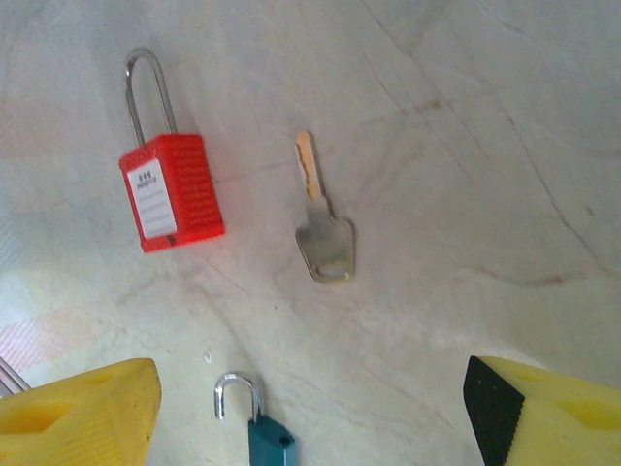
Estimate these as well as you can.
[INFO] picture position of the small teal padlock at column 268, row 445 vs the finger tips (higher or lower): Lower
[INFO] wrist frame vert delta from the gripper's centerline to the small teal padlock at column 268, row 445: 8 cm down
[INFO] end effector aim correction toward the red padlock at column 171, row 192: 6 cm to the left / 2 cm up
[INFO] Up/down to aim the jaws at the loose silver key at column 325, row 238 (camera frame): Up
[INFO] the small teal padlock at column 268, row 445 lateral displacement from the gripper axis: 2 cm to the left
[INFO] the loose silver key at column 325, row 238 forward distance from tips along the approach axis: 5 cm
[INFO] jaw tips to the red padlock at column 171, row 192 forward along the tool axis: 7 cm
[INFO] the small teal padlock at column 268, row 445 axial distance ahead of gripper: 4 cm
